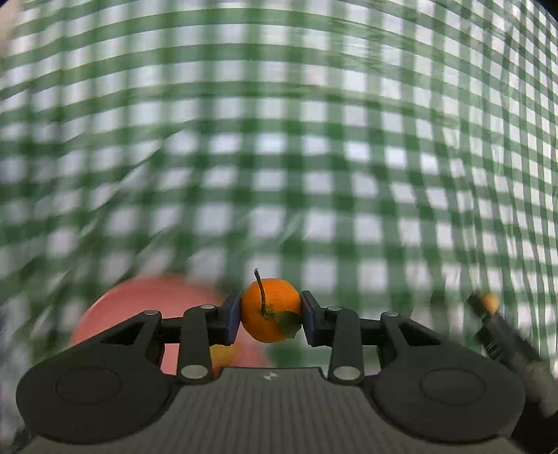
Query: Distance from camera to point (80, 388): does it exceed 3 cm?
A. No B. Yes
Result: B
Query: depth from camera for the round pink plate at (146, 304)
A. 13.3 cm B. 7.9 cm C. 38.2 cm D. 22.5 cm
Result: D
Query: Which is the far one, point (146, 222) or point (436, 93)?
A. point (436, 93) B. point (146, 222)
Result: A
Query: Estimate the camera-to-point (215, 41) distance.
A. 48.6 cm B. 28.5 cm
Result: B
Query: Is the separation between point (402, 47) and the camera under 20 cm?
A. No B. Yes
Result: A
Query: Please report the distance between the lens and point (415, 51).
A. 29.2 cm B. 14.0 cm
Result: A
